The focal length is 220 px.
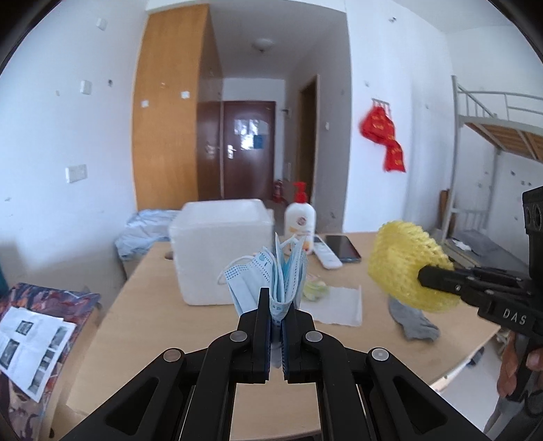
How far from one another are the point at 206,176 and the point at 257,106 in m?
2.396

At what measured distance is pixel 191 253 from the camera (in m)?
0.336

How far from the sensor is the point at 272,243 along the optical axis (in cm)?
35.7

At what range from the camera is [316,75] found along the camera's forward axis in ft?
7.069

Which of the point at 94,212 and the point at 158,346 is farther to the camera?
the point at 94,212

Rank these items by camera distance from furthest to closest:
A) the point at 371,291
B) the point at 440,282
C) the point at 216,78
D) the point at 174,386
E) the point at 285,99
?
the point at 285,99
the point at 216,78
the point at 371,291
the point at 440,282
the point at 174,386

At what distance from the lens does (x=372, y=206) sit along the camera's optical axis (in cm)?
187.1

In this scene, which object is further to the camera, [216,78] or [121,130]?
[216,78]

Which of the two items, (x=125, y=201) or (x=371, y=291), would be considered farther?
(x=125, y=201)

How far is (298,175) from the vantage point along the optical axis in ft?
10.442

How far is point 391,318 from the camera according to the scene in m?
0.333

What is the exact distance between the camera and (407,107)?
1.587 metres

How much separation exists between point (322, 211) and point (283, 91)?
2.872 m

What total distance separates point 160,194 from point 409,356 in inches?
74.01

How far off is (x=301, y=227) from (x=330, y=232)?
167.8 cm

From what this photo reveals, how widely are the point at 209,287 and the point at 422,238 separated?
0.339 metres

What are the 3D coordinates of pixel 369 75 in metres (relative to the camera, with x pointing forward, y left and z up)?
(1.455, -0.865, 1.332)

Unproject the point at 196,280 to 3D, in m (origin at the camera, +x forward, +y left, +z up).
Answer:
(0.354, 0.134, -0.105)

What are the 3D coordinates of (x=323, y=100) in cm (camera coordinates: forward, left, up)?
(209.6, -56.9, 136.5)

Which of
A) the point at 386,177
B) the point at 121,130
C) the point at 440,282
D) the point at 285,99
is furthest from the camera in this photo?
the point at 285,99

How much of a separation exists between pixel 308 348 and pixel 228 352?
0.031 m

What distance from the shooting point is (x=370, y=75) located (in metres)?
1.458

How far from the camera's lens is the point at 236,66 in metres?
2.904
